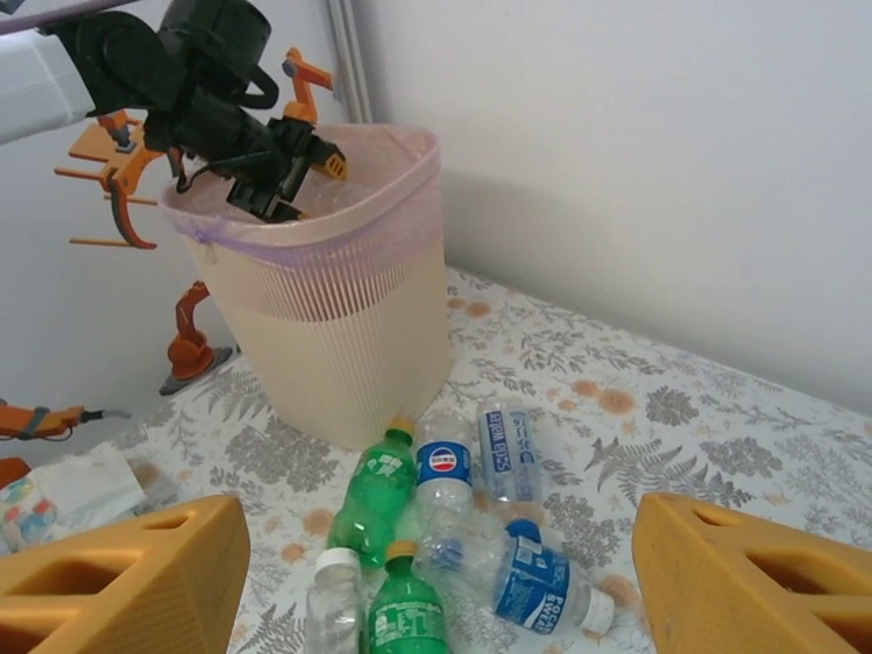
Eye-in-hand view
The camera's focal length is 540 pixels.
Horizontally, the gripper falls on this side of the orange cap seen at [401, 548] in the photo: right
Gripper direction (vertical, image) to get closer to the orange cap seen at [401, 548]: down.
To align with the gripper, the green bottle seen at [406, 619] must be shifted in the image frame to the right.
